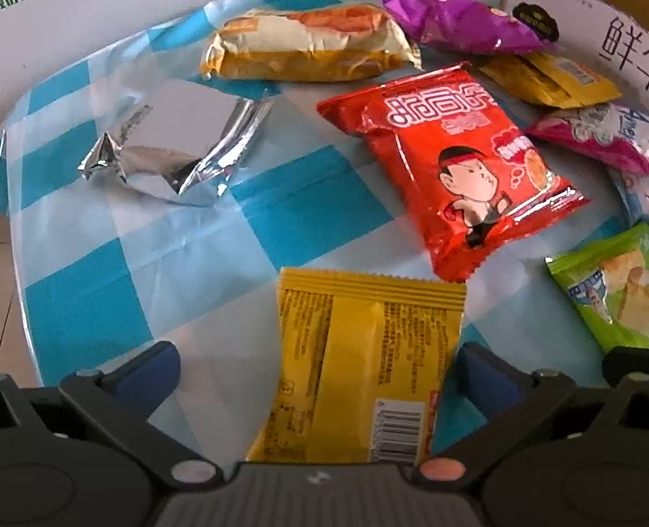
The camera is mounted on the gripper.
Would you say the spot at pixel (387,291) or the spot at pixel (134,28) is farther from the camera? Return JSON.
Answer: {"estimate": "spot at pixel (134,28)"}
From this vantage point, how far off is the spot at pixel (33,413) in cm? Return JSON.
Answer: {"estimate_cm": 6.6}
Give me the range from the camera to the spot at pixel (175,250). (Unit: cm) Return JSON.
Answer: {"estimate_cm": 17.6}
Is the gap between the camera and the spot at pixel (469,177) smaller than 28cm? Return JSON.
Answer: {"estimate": true}
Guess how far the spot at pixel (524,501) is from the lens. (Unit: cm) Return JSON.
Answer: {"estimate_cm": 5.0}
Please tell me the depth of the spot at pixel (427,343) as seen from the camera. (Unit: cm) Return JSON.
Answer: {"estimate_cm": 13.7}
